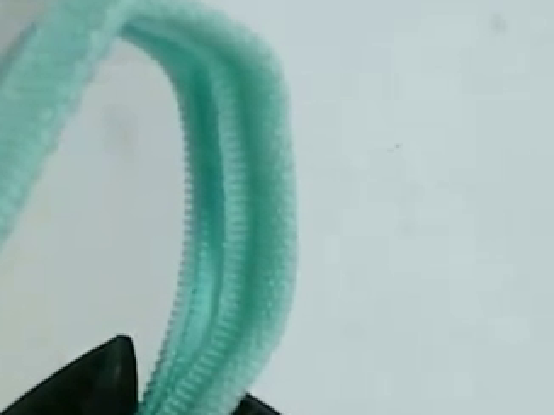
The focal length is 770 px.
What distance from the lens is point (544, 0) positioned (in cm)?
26.6

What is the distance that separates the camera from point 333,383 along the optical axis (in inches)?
9.63

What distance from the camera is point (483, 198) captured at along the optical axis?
0.856 feet

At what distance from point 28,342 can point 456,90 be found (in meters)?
0.154

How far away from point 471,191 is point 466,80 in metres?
0.035

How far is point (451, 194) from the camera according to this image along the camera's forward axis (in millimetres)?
257

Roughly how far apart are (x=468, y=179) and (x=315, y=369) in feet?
0.256

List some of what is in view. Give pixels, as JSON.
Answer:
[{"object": "pouch", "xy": [220, 247]}]

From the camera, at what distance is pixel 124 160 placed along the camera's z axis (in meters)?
0.225

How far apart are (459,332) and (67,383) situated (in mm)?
181

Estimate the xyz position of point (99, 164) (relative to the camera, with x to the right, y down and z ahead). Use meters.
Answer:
(-0.052, -0.013, 0.223)

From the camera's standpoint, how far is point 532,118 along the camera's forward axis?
0.266 metres

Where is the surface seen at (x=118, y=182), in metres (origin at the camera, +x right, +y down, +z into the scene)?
(-0.047, -0.007, 0.225)

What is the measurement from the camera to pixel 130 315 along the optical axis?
22.5 centimetres

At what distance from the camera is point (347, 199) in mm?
245
